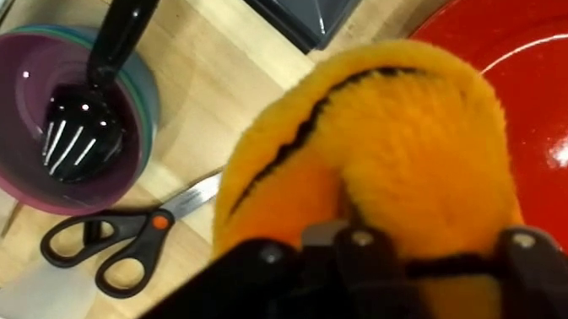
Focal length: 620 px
the scissors range from camera ... 45cm.
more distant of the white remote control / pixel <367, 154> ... White remote control not found.
